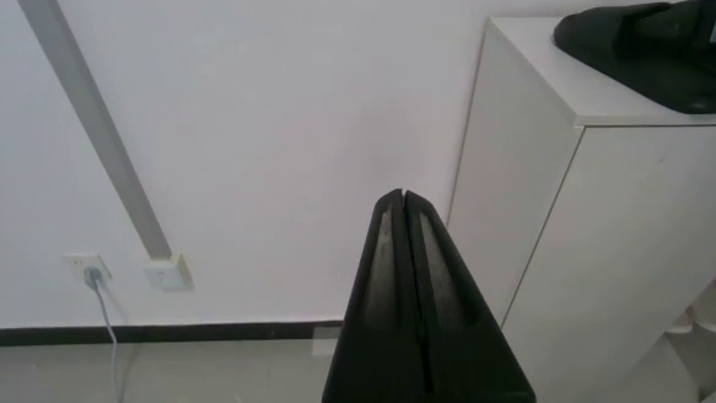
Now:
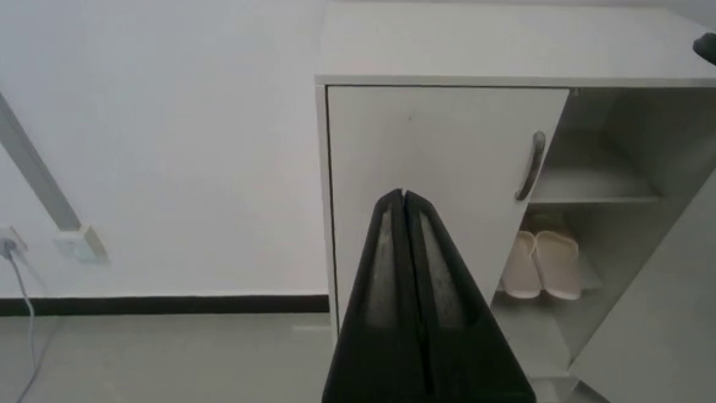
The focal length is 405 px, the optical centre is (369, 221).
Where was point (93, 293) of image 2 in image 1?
[175, 320]
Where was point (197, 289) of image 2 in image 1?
[283, 315]
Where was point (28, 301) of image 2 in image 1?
[111, 329]
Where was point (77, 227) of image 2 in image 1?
[168, 256]
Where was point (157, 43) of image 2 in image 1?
[291, 63]
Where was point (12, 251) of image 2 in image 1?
[98, 280]
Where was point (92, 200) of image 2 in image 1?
[191, 228]
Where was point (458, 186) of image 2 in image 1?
[681, 228]
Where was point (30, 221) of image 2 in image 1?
[121, 250]
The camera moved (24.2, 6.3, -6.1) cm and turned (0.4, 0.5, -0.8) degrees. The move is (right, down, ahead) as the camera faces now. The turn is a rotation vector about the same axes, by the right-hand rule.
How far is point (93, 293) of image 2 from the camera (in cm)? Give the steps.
Same point in image 1: (175, 320)
Lens distortion: small
Without the rotation = (175, 320) rotated by (-0.4, -0.5, 0.8) degrees = (169, 321)
Parallax in x = 169 - 93 = 76 px
Pixels from centre = 169 - 369 = -200 px
Depth = (focal length * move right - pixels from centre * move ahead) / parallax = (405 * 24.2 - (-200) * (-6.1)) / 76 = (9801 - 1220) / 76 = 8581 / 76 = 112.9 cm
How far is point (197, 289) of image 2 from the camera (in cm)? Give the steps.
Same point in image 1: (283, 315)
Lens distortion: small
Without the rotation = (283, 315) rotated by (-0.4, -0.5, 0.8) degrees = (278, 317)
Parallax in x = 278 - 197 = 81 px
Pixels from centre = 278 - 369 = -91 px
Depth = (focal length * move right - pixels from centre * move ahead) / parallax = (405 * 24.2 - (-91) * (-6.1)) / 81 = (9801 - 555.1) / 81 = 9245.9 / 81 = 114.1 cm
